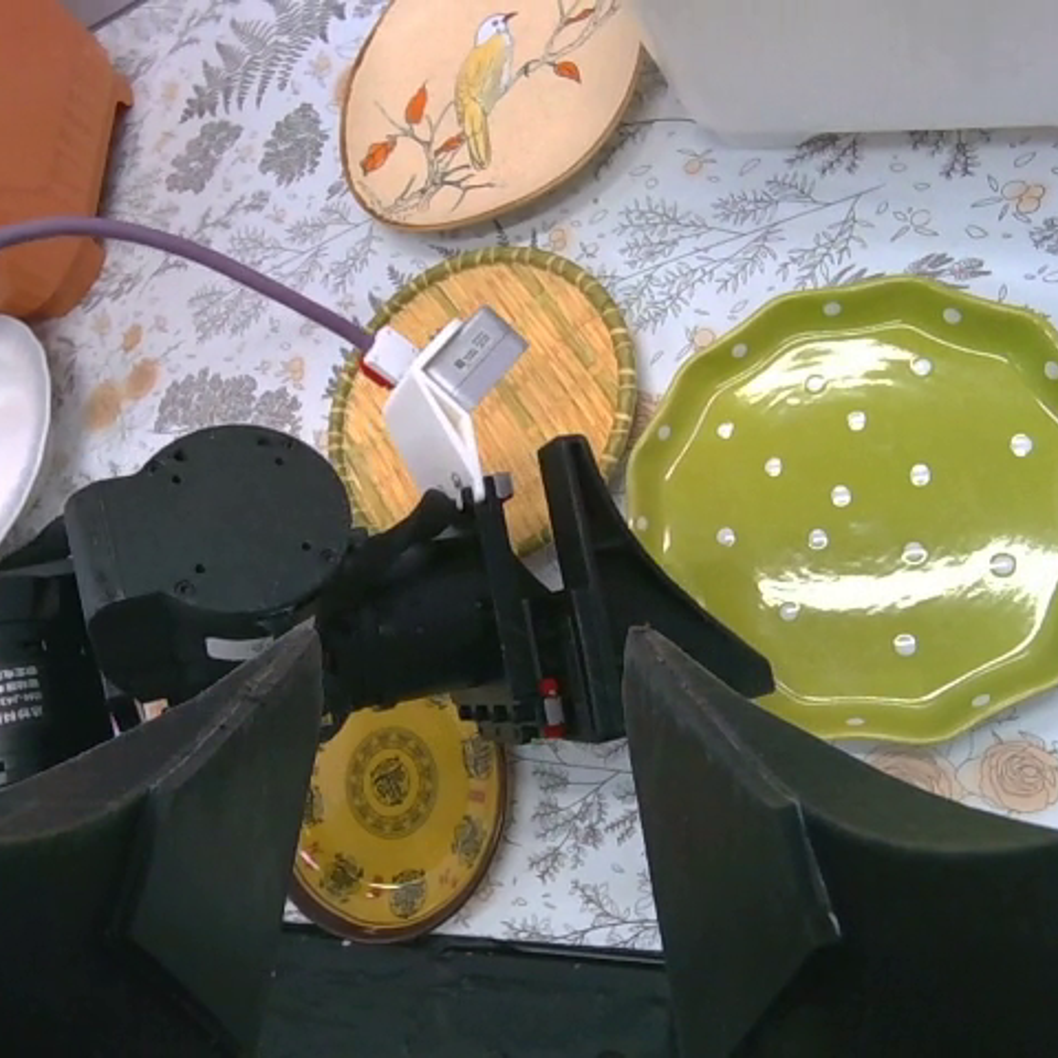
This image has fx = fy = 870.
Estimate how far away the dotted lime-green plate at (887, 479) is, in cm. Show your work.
Physical size ≈ 19.0 cm
Edge pixels: (762, 312), (1048, 687)
Apparent size = √((1048 - 762)² + (687 - 312)²) = 472 px
Distance = focal length × physical size / apparent size = 870 × 19.0 / 472 = 35.0 cm
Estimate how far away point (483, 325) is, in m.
0.321
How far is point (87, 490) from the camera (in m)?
0.213
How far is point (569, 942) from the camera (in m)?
0.387
